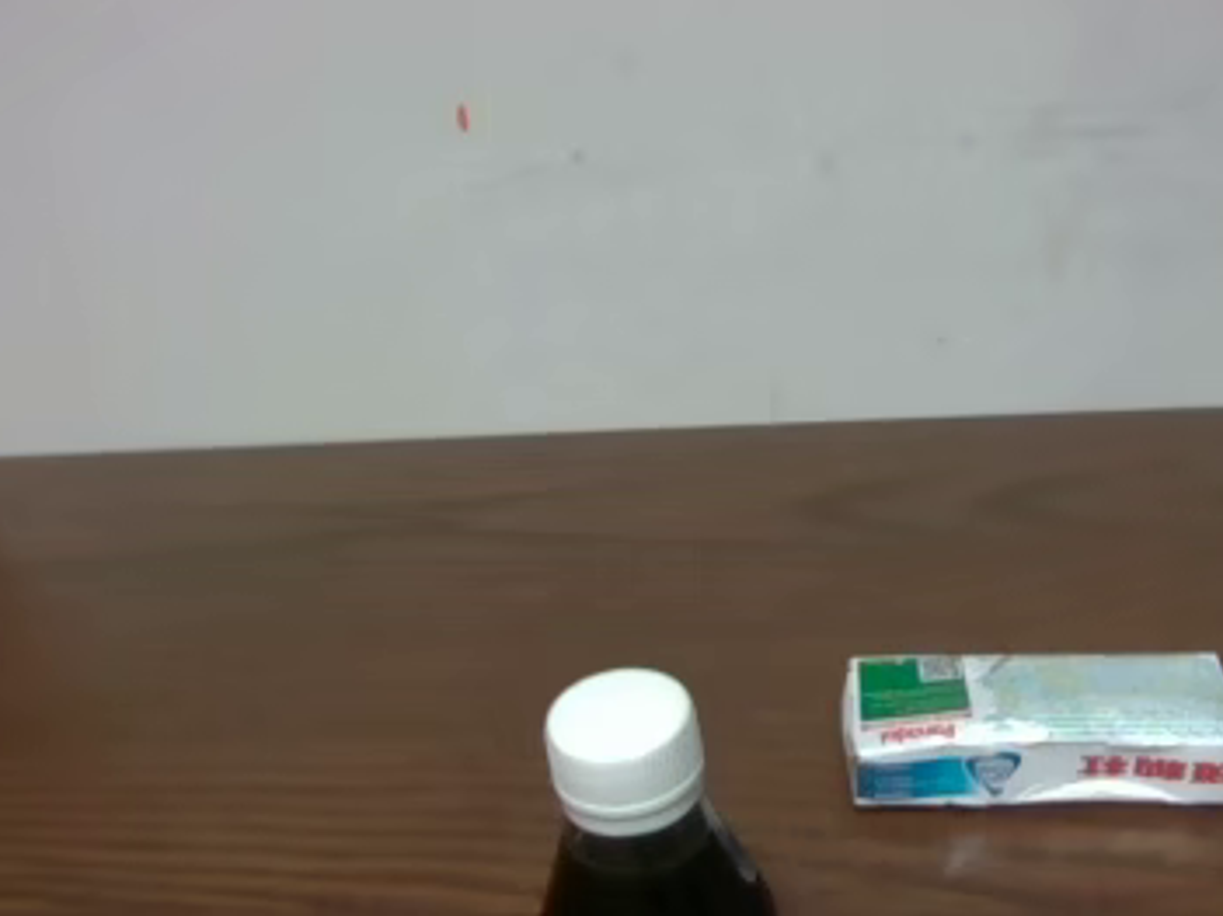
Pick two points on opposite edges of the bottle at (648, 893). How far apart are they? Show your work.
Physical span ≈ 4.7 cm
Opposite edges: (545, 901), (764, 886)
Span in pixels = √((764 − 545)² + (901 − 886)²) = 220 px
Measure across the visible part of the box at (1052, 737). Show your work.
Physical span ≈ 4.6 cm
Opposite edges: (1052, 656), (1052, 799)
Span in pixels = 799 − 656 = 143 px
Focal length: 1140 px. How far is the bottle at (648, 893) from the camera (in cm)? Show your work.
Distance from the camera = focal length × physical span / span in pixels = 1140 × 4.7 / 220 = 24.4 cm
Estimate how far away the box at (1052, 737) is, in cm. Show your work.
Distance from the camera = focal length × physical span / span in pixels = 1140 × 4.6 / 143 = 36.7 cm
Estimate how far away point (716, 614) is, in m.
0.456
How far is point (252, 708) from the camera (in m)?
0.427
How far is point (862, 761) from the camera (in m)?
0.339
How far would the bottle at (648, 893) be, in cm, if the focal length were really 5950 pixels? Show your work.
Distance from the camera = focal length × physical span / span in pixels = 5950 × 4.7 / 220 = 127.1 cm
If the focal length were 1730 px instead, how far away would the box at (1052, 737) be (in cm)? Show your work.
Distance from the camera = focal length × physical span / span in pixels = 1730 × 4.6 / 143 = 55.7 cm
